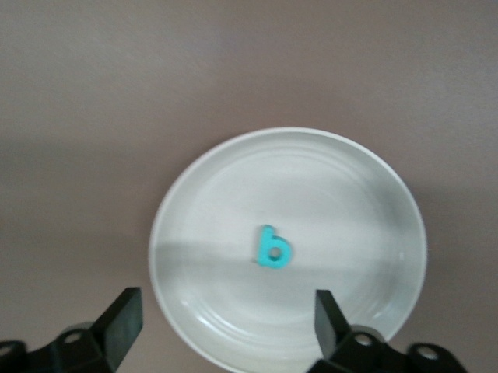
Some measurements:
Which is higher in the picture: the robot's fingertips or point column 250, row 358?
The robot's fingertips.
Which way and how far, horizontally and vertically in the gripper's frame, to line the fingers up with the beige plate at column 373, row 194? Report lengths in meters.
0.101 meters right; 0.048 meters up.
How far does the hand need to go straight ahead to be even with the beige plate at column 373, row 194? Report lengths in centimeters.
6.0 centimeters.
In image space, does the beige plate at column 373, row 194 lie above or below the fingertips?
Above.
